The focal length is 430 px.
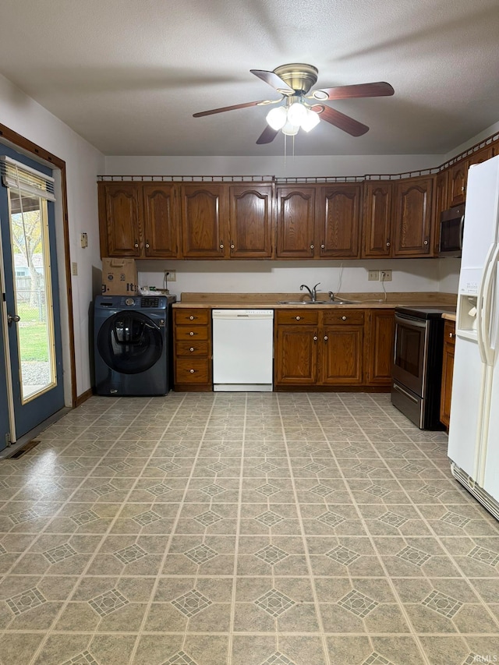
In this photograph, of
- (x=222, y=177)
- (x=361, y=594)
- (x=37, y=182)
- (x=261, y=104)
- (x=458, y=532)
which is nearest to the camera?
(x=361, y=594)

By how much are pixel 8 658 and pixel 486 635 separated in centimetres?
155

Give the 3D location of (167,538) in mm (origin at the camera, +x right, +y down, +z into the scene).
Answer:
(-378, 945, 1966)

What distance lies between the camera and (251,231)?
450cm

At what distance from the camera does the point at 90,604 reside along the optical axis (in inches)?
61.7

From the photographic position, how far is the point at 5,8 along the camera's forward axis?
200 cm

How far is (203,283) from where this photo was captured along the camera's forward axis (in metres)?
4.90

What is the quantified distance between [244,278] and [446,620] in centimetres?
384

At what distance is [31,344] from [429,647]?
3.08 metres

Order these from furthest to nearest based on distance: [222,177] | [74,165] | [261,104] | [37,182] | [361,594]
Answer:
[222,177], [74,165], [37,182], [261,104], [361,594]

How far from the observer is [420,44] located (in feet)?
7.64

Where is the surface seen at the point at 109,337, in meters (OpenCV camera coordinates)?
(-1.36, 0.05, 4.15)

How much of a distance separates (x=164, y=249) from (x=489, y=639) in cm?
402

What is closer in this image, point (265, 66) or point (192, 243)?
point (265, 66)

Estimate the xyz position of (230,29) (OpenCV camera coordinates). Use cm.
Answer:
(-10, -154, 218)

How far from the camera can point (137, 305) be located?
4.14 metres

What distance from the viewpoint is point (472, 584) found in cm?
167

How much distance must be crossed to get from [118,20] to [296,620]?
2.75 m

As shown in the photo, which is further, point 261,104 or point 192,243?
point 192,243

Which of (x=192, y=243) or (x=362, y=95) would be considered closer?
(x=362, y=95)

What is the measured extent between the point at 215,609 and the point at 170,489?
0.93 metres

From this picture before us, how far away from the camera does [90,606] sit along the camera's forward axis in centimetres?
156

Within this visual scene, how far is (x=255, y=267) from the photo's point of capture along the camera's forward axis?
4.87 m
